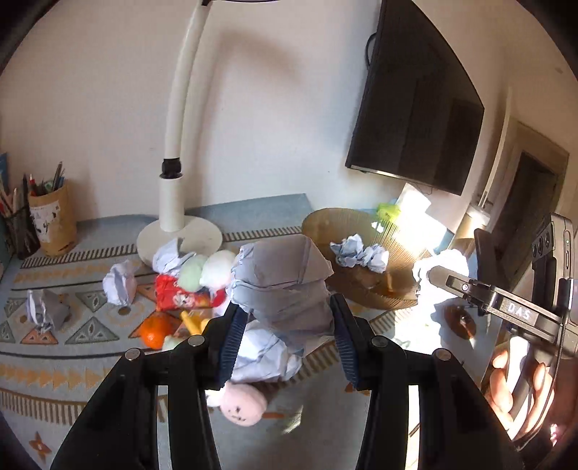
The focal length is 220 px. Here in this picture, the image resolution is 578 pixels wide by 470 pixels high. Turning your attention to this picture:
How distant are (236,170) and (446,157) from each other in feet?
2.54

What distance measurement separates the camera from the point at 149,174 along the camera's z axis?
35.8 centimetres

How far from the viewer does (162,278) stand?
0.27 m

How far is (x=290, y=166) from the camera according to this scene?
50.9 centimetres

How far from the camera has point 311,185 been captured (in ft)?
1.87

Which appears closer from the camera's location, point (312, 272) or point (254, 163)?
point (312, 272)

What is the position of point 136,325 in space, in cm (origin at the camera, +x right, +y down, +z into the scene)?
(-18.6, 10.4, 21.5)

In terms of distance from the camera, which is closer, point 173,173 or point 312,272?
point 312,272

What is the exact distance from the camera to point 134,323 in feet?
0.71

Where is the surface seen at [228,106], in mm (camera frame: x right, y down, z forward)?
(-111, -260, 363)

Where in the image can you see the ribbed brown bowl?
(383, 289)

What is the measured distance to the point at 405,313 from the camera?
33.0cm

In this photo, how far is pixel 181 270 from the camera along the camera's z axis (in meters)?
0.24

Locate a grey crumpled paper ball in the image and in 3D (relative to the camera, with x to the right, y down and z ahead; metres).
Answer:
(281, 289), at (-0.002, 0.021, 0.095)

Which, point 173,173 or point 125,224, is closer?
point 173,173

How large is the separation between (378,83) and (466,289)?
44.8cm

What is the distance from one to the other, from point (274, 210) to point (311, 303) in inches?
17.03

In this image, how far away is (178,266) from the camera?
0.26 meters

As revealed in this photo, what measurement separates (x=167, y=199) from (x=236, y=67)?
0.28 meters
